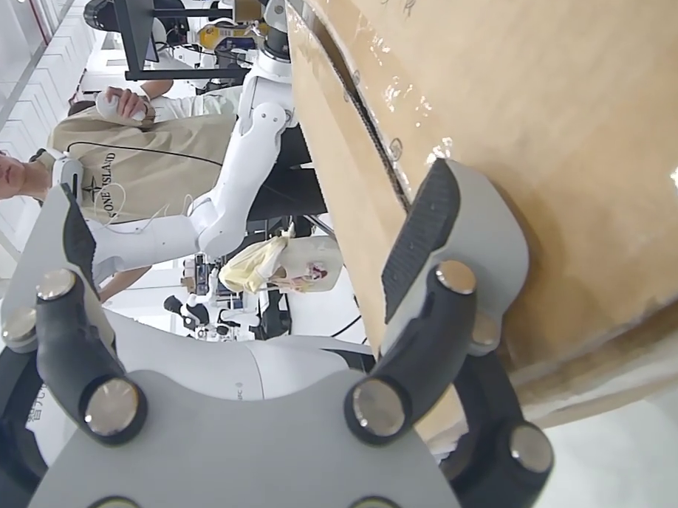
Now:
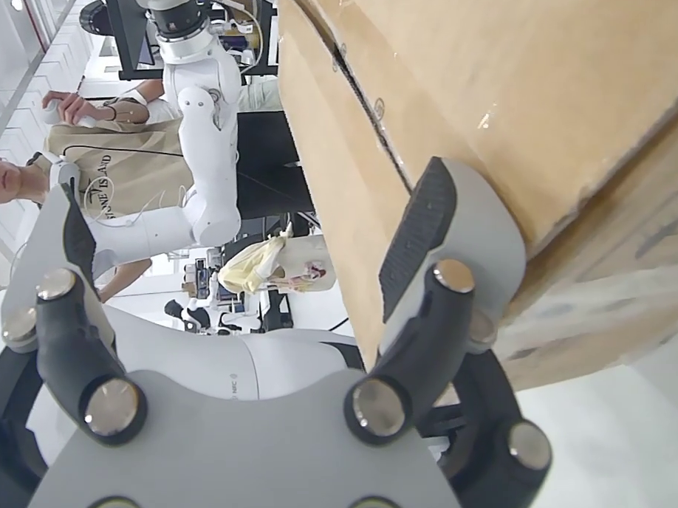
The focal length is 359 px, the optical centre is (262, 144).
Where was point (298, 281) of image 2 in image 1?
[299, 282]
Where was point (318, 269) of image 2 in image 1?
[320, 270]
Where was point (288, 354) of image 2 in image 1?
[293, 360]
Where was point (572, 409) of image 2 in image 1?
[586, 431]
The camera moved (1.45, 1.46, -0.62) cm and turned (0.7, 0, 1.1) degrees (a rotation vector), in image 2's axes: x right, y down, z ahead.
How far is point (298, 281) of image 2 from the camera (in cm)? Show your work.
Same point in image 1: (299, 282)
Lens distortion: small
Without the rotation = (299, 282) rotated by (-0.7, 0, -1.1) degrees = (302, 286)
Disparity in y = 286 - 281 = 5 px, too small to triangulate
Estimated depth: about 144.4 cm
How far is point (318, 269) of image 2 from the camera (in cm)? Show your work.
Same point in image 1: (320, 270)
Lens distortion: small
Without the rotation = (320, 270) rotated by (-0.7, 0, -1.1) degrees = (323, 274)
Disparity in x = 323 - 318 = 5 px, too small to triangulate
Estimated depth: about 144.8 cm
